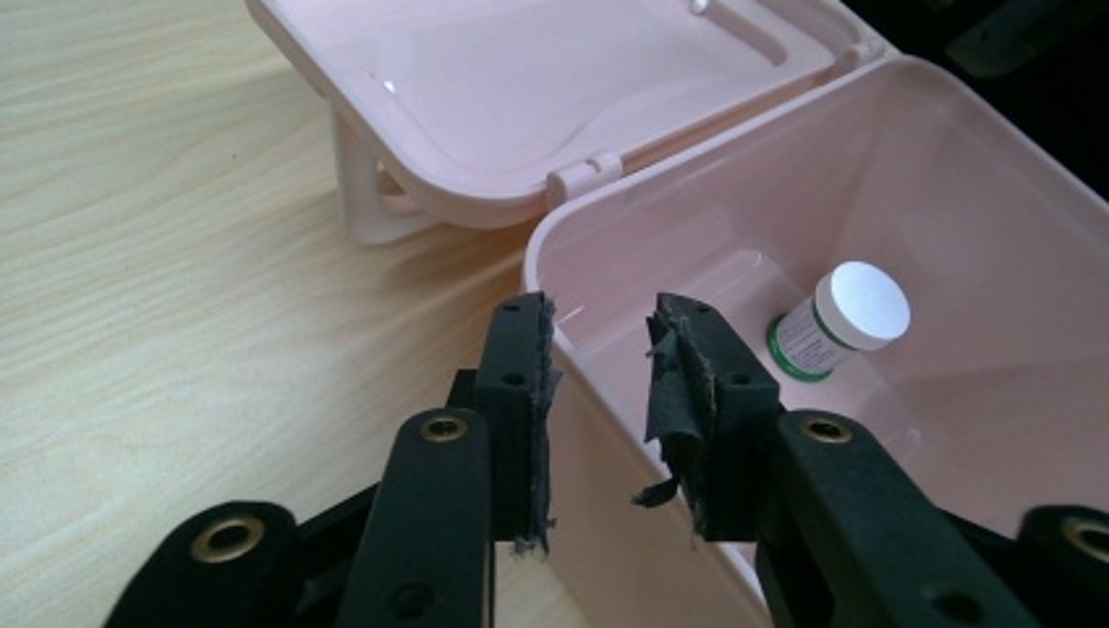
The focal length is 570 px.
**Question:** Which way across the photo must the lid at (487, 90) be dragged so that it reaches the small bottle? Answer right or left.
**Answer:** right

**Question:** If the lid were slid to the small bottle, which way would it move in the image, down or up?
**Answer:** down

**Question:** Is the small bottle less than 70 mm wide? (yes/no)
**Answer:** Yes.

